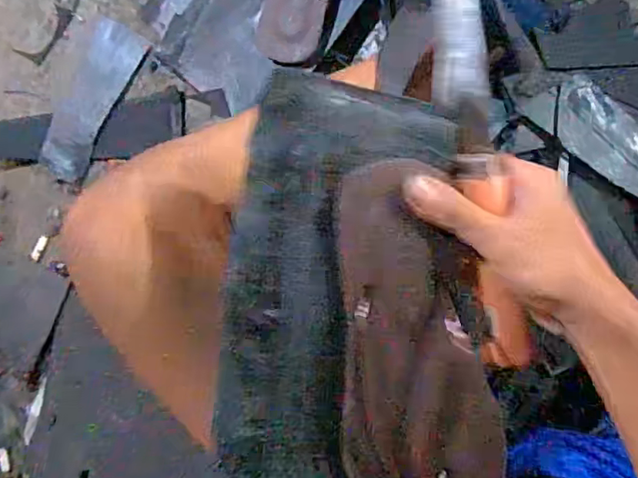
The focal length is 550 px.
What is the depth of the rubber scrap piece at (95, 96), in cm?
65.8
